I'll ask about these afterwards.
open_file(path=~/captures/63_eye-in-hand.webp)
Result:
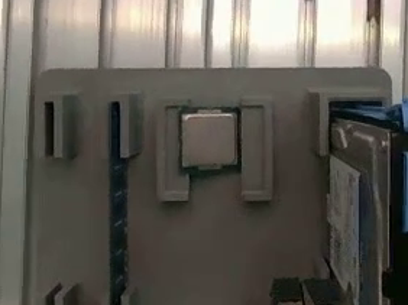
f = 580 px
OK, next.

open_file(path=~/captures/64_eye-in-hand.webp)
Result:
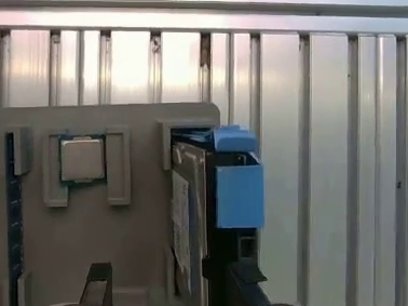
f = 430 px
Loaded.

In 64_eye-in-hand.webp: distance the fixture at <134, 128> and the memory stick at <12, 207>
about 10.7 cm
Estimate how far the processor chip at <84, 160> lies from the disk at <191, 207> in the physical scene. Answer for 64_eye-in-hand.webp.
about 12.7 cm
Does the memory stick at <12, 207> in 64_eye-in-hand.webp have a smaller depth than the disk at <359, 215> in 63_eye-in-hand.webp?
no
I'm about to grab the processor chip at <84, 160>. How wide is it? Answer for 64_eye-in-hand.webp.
about 3.2 cm
